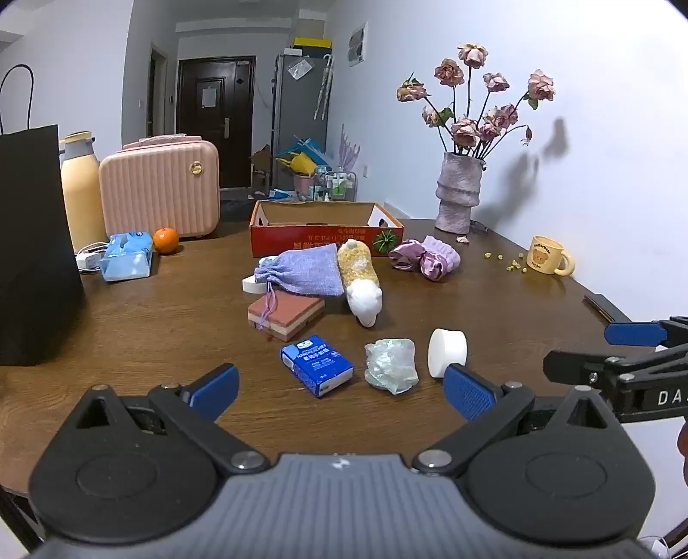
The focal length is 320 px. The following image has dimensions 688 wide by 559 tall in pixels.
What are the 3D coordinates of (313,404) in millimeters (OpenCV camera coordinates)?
(-32, 129, 337)

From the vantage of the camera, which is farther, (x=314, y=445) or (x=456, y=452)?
(x=314, y=445)

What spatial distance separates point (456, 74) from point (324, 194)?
186.0cm

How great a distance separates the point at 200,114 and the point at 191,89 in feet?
1.460

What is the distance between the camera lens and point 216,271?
599mm

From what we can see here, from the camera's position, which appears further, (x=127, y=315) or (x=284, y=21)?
(x=284, y=21)

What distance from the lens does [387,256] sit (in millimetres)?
718

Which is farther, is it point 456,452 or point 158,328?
point 158,328

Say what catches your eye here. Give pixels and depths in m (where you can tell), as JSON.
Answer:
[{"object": "crumpled clear bag", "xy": [390, 359]}, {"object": "yellow mug", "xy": [548, 256], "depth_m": 0.703}, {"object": "blue tissue pack", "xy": [316, 363], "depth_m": 0.356}, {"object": "blue wipes pack", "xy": [127, 256], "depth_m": 0.518}, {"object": "black paper bag", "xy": [30, 241]}, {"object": "yellow-and-white plush toy", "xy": [359, 277], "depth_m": 0.491}]

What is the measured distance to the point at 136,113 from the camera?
2.358 meters

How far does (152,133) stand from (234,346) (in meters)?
4.233

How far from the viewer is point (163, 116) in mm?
3301

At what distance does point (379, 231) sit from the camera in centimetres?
68.4

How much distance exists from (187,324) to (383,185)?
1.715 metres

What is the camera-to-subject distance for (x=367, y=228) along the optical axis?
674 millimetres

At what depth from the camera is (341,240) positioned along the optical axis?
0.678 metres

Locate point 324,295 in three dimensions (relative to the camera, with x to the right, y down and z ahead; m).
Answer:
(-0.027, 0.013, 0.486)

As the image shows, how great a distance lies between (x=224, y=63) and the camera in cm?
370.9
